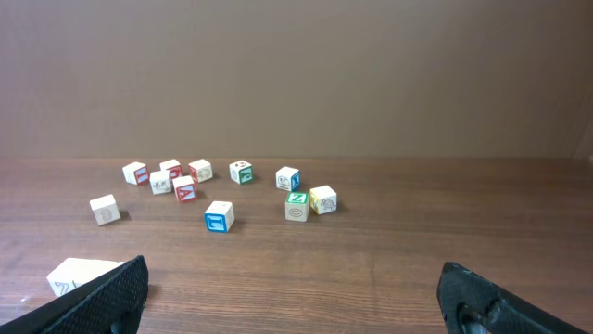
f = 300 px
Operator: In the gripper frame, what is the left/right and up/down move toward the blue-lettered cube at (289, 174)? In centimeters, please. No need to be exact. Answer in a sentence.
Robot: The alignment correction needed for the blue-lettered cube at (289, 174) in the gripper's frame is 1 centimeter to the left and 15 centimeters down.
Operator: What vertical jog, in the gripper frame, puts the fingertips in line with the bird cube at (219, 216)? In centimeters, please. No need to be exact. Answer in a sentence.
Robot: The gripper's vertical error to the bird cube at (219, 216), expressed in its own frame, is 16 centimeters down.
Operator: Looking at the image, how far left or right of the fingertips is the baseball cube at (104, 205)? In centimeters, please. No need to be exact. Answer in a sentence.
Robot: To be in line with the baseball cube at (104, 205), the fingertips should slide 28 centimeters to the left.
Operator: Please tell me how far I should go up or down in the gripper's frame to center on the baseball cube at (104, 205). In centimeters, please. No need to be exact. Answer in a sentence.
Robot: The TCP, moving up or down in the gripper frame to center on the baseball cube at (104, 205), needs to go 16 centimeters down.
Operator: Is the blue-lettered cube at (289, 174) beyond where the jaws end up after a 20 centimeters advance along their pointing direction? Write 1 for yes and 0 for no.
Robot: 1
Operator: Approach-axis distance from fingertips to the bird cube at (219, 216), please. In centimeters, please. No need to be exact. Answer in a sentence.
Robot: The approach depth from the fingertips to the bird cube at (219, 216) is about 27 centimeters.
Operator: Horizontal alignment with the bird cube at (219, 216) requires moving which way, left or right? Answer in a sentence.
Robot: From the hand's current position, the bird cube at (219, 216) is to the left.
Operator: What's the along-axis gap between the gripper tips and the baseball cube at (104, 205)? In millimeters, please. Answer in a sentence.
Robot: The fingertips would draw even with the baseball cube at (104, 205) after a forward move of 299 millimeters.
